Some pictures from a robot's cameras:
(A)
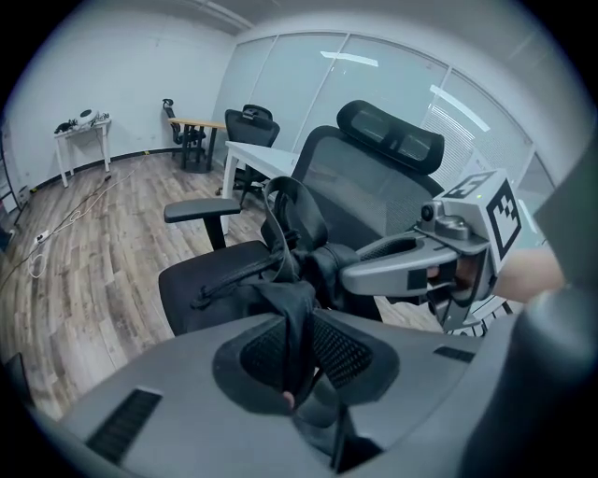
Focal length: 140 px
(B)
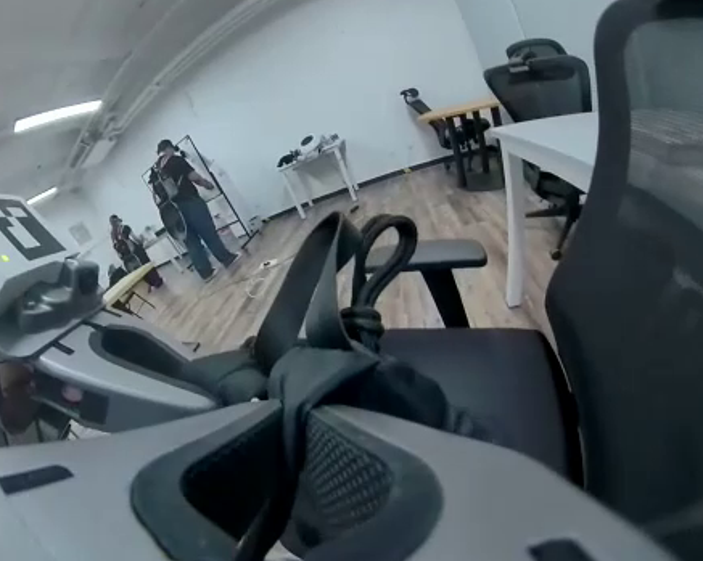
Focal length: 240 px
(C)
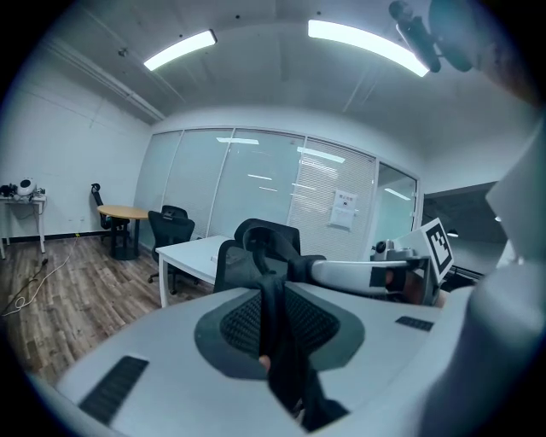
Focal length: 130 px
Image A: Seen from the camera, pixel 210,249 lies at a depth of 101.3 centimeters.
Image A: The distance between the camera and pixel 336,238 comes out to 46.4 centimeters.
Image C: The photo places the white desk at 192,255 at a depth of 88.5 centimeters.
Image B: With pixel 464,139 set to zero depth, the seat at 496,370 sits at -218.0 centimeters.
